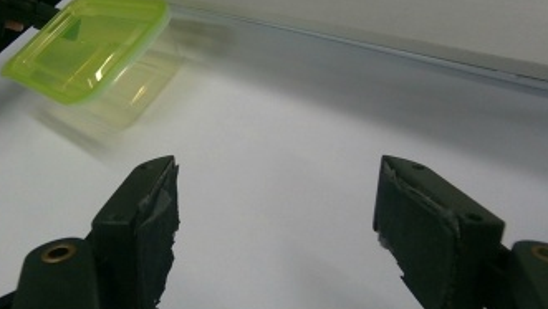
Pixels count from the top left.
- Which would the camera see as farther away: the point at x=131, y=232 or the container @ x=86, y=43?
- the container @ x=86, y=43
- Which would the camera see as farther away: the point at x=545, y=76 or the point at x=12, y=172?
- the point at x=12, y=172
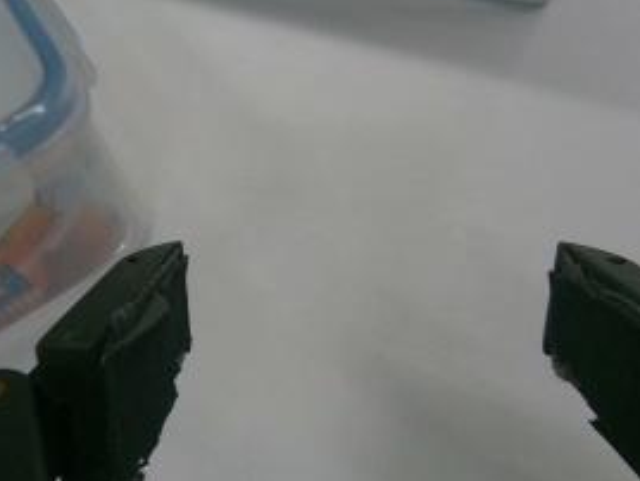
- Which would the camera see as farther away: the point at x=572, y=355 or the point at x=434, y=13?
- the point at x=434, y=13
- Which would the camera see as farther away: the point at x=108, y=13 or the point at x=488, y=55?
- the point at x=108, y=13
